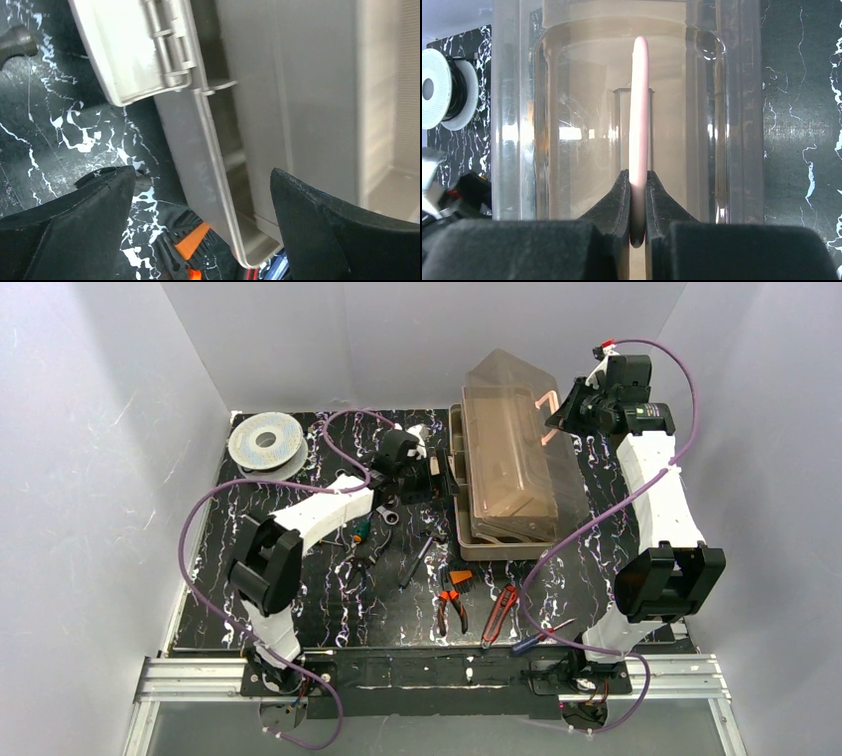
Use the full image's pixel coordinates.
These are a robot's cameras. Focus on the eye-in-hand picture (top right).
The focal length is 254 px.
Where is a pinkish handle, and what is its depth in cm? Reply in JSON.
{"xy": [638, 105], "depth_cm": 10.2}
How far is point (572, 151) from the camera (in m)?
0.196
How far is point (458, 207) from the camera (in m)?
0.280
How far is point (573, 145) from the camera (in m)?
0.196
